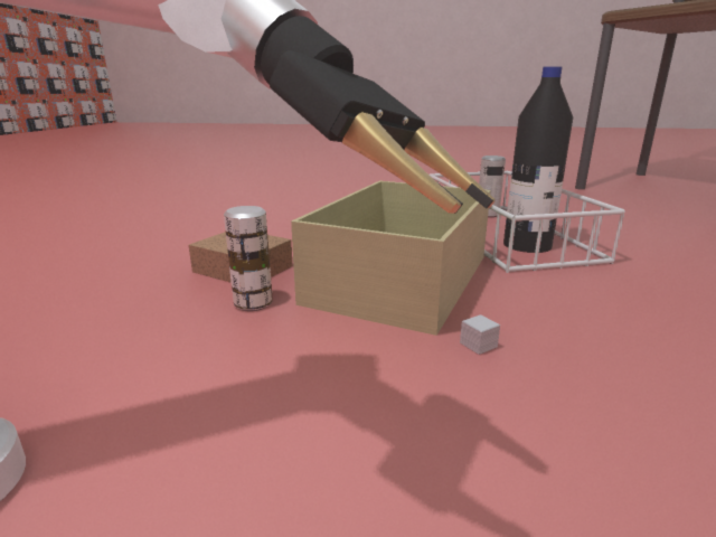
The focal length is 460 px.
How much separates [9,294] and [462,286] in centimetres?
65.9

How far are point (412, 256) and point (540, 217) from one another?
29.5 cm

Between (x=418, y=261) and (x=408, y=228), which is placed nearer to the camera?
(x=418, y=261)

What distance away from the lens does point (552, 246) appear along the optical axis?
85.1 cm

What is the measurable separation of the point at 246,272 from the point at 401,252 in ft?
0.665

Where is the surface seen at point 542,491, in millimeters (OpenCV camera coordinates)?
(137, 166, 343)

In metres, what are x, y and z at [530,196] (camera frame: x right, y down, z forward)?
(0.301, -0.126, 0.800)

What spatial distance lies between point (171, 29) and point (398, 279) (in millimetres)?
345

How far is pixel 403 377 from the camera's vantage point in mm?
477

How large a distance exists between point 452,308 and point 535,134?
35.3 cm

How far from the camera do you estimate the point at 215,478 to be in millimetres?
355

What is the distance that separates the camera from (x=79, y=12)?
297 mm

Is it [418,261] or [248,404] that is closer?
[248,404]

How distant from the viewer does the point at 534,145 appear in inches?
30.38

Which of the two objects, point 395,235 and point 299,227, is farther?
point 299,227

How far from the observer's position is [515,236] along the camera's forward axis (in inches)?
33.06

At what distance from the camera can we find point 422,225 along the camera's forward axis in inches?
32.79

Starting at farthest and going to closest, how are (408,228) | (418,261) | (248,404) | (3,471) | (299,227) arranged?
(408,228) → (299,227) → (418,261) → (248,404) → (3,471)

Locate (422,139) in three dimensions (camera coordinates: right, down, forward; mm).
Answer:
(42, -85, 302)

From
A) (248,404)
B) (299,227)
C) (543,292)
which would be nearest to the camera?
(248,404)

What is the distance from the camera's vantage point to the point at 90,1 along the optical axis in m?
0.289

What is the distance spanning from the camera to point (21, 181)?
1.463m

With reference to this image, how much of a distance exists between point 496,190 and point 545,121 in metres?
0.288
